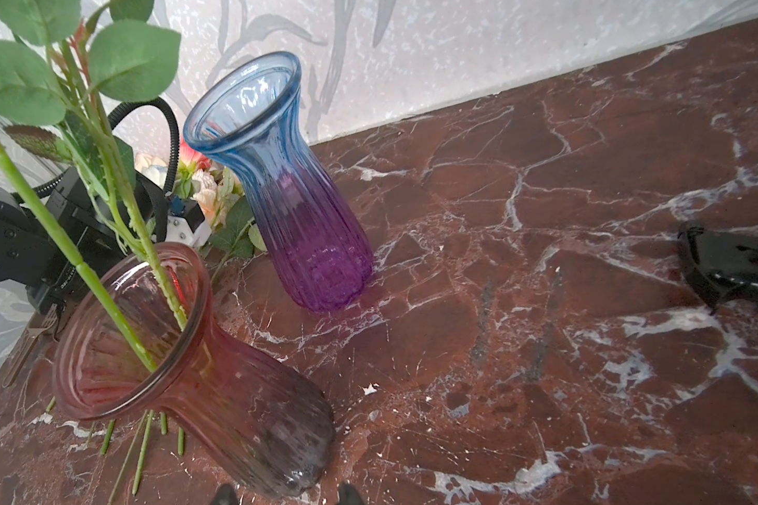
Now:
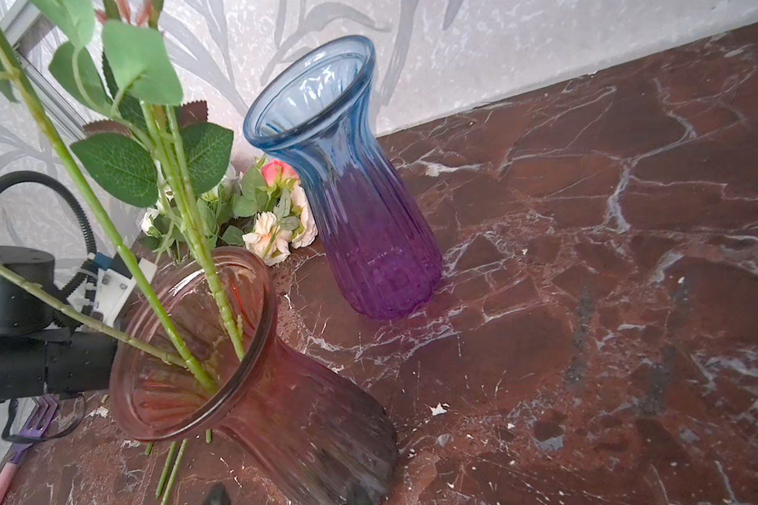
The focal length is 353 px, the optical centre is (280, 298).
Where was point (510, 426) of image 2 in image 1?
[428, 399]
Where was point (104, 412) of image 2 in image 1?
[48, 419]
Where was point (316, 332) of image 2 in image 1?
[262, 326]
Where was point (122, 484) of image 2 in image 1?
[69, 489]
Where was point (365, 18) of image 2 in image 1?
[303, 32]
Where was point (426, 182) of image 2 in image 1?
[361, 186]
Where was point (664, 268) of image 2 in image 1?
[545, 260]
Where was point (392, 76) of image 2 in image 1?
[330, 87]
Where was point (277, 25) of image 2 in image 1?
[220, 32]
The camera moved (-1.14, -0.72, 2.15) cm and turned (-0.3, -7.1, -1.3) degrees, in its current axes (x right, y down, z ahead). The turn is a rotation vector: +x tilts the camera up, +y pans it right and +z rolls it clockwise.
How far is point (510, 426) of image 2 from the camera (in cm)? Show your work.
Match in image 1: (428, 399)
Lens distortion: small, but non-square pixels can throw off triangulation
Estimated depth ≈ 26.8 cm
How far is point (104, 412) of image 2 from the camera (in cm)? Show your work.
Match in image 1: (48, 419)
Lens distortion: small
Corrected for the turn = (48, 419) rotated by (0.3, 7.1, 1.3) degrees = (104, 404)
Shift in y = 404 − 412 = -8 px, too small to triangulate
Estimated depth ≈ 54.3 cm
